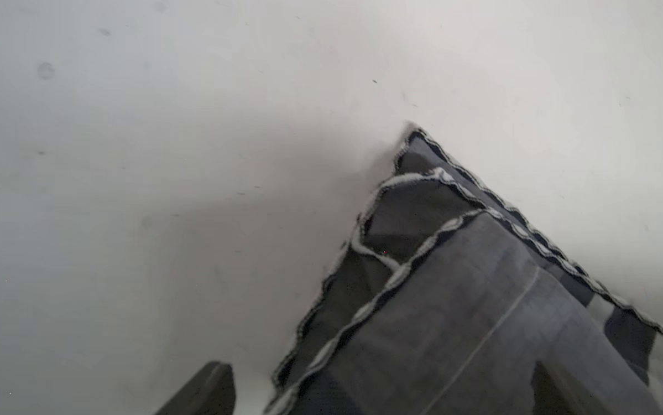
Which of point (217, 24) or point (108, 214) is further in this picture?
point (217, 24)

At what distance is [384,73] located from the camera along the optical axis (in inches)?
7.15

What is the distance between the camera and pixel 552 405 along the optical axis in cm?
8.3

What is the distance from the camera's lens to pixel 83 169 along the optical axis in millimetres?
141

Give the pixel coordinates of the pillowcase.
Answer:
[463, 329]

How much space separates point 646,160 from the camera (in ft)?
0.752

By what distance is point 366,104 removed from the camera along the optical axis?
0.575 ft

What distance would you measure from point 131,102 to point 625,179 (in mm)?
278

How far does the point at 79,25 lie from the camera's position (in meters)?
0.148

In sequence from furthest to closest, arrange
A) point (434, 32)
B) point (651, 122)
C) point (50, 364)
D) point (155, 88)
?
point (651, 122) → point (434, 32) → point (155, 88) → point (50, 364)

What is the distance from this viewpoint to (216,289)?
0.146 metres

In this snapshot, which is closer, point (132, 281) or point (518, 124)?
point (132, 281)

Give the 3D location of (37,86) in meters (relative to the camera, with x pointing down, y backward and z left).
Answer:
(-0.040, -0.141, 0.100)

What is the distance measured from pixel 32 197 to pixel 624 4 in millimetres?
387

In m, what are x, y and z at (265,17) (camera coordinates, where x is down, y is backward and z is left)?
(-0.082, -0.169, 0.029)

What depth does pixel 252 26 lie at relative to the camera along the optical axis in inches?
6.55

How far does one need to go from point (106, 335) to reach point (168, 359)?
0.065 feet

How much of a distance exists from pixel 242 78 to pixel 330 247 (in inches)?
3.01
